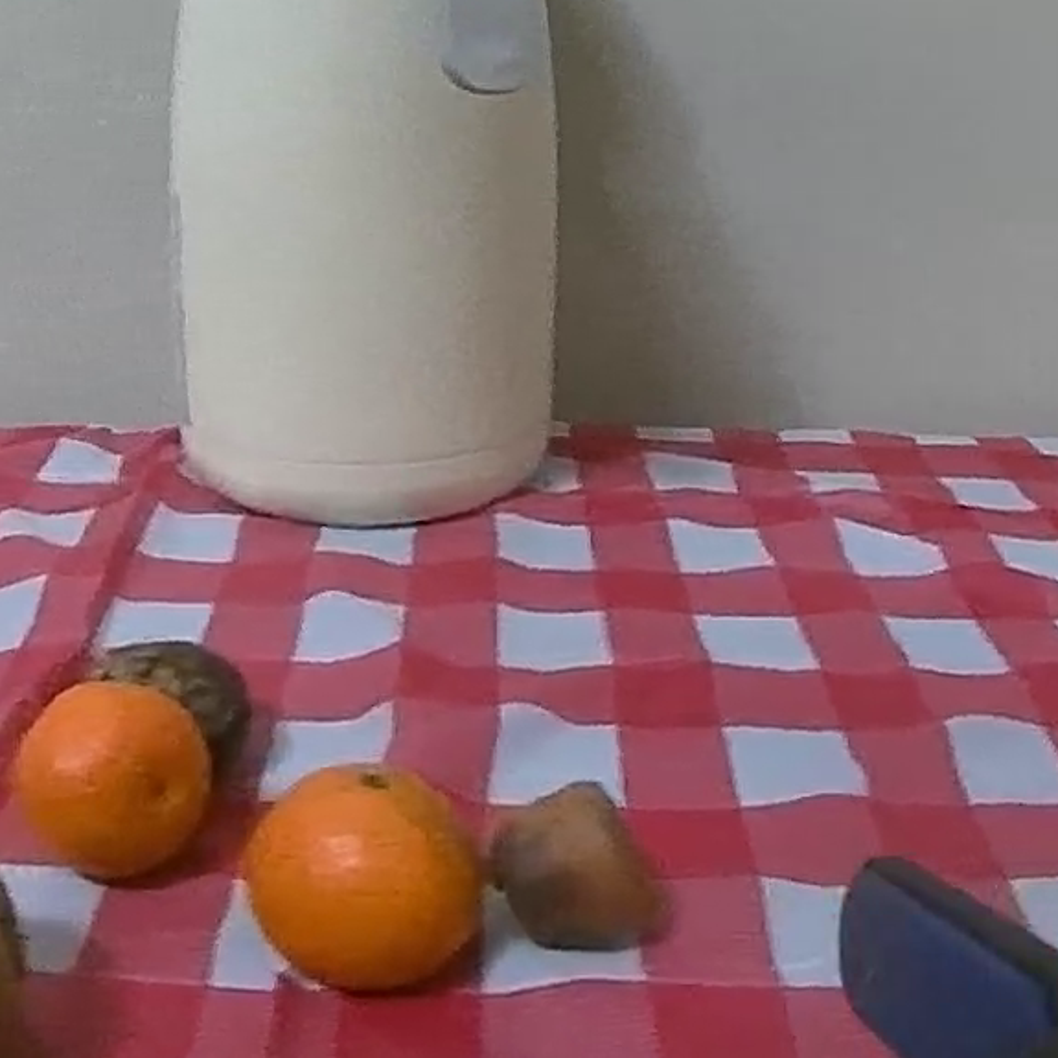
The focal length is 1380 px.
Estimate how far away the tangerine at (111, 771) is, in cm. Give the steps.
True span ≈ 3.9 cm
Edge pixels: (46, 706), (185, 845)
Span in the image = √((185 - 46)² + (845 - 706)²) = 197 px
Distance = focal length × true span / span in the image = 1380 × 3.9 / 197 = 27.3 cm
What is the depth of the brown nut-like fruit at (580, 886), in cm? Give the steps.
True span ≈ 3.2 cm
Edge pixels: (536, 800), (613, 949)
Span in the image = √((613 - 536)² + (949 - 800)²) = 168 px
Distance = focal length × true span / span in the image = 1380 × 3.2 / 168 = 26.3 cm
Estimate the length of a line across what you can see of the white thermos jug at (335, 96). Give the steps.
True span ≈ 11.8 cm
Edge pixels: (173, 96), (549, 96)
Span in the image = 549 - 173 = 376 px
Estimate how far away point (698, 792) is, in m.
0.299
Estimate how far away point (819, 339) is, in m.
0.544
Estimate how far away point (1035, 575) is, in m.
0.403
